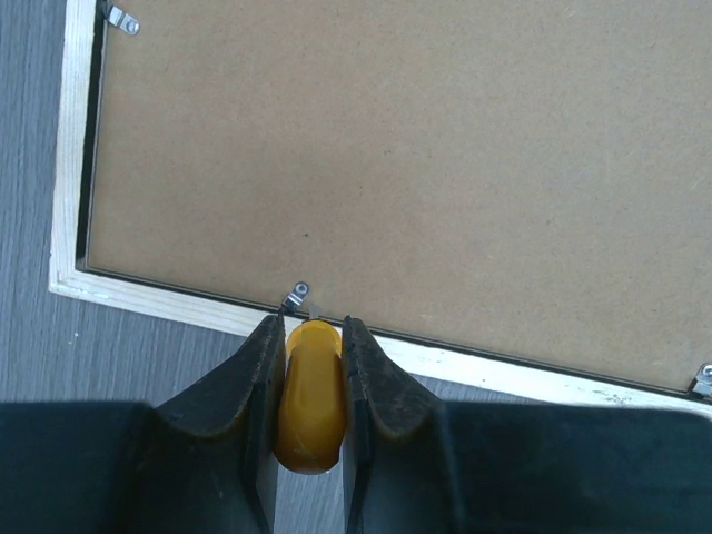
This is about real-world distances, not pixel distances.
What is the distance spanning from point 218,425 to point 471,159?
7.34 inches

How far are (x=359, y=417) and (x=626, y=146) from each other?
0.200 m

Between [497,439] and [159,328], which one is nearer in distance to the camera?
[497,439]

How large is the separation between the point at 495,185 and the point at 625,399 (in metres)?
0.116

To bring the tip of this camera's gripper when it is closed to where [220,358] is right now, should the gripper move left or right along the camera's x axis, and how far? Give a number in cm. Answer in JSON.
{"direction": "left", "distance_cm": 6.0}

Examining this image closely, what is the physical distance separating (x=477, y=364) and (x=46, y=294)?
0.236m

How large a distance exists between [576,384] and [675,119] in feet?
0.406

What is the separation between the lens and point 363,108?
22.3 centimetres

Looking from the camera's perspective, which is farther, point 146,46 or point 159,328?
point 159,328

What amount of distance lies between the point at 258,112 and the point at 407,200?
0.269 feet

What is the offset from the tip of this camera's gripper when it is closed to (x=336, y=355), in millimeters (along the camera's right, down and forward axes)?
(9, 4, -24)

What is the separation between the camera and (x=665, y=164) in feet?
0.719

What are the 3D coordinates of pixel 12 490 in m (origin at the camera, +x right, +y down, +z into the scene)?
(-0.022, 0.014, 0.029)

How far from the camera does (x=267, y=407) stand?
0.298ft

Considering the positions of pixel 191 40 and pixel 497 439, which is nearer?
pixel 497 439

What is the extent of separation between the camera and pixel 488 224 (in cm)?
22.8

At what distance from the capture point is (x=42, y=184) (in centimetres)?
24.8

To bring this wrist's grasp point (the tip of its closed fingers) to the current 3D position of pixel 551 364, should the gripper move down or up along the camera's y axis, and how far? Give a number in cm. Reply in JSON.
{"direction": "down", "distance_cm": 2.8}

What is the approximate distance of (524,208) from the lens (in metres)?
0.226

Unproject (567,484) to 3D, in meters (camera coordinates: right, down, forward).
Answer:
(0.014, 0.014, 0.032)

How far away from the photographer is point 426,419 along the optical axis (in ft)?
0.131

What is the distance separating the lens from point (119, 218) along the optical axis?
239 millimetres

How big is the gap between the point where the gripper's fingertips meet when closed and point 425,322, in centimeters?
10.2

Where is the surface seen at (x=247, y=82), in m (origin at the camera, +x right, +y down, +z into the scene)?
(-0.051, -0.087, 0.224)

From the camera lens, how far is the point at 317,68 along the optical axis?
221 mm

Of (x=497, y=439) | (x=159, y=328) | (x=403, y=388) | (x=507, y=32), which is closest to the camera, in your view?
(x=497, y=439)

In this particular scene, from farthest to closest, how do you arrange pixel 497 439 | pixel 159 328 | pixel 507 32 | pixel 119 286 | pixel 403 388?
pixel 159 328 > pixel 119 286 > pixel 507 32 > pixel 403 388 > pixel 497 439
